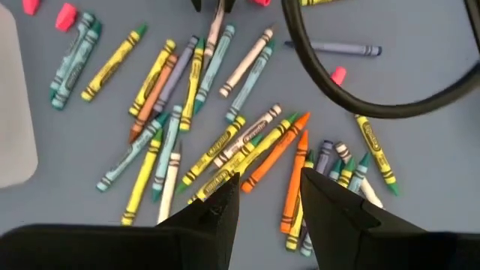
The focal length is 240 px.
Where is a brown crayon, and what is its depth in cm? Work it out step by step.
Position in the image: (144, 115)
Edge pixels: (129, 143), (174, 54)
Size in pixels = √((174 - 129)² + (143 - 54)²) = 100 px
True size ≈ 9.1 cm
Depth = focal length · true size / size in pixels = 240 · 9.1 / 100 = 21.8 cm
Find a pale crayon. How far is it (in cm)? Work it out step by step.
Position in the image: (172, 131)
Edge pixels: (153, 200), (178, 106)
Size in pixels = √((178 - 153)² + (200 - 106)²) = 97 px
True size ≈ 8.6 cm
Depth = focal length · true size / size in pixels = 240 · 8.6 / 97 = 21.3 cm
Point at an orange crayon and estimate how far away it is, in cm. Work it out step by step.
Position in the image: (249, 184)
Edge pixels: (243, 191), (310, 113)
Size in pixels = √((310 - 243)² + (191 - 113)²) = 103 px
True size ≈ 9.4 cm
Depth = focal length · true size / size in pixels = 240 · 9.4 / 103 = 21.9 cm
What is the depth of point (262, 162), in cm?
21.9
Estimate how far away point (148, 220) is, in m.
0.215
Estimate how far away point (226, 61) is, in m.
0.232
